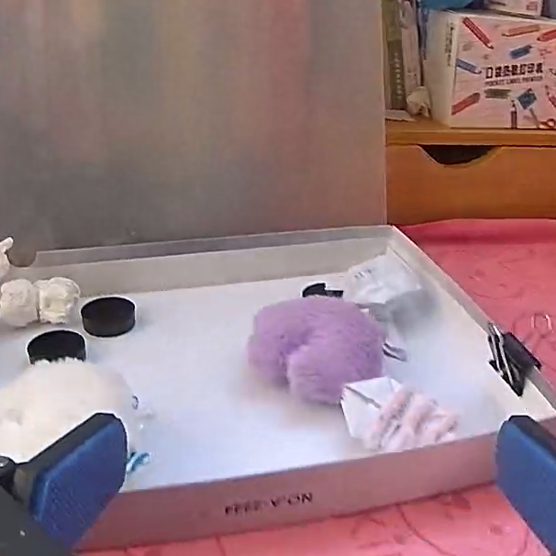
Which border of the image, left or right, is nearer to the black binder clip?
right
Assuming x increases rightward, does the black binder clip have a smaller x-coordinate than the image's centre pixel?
no
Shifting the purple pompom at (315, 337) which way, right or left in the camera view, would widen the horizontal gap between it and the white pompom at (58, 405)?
right
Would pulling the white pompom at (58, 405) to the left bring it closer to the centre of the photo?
no
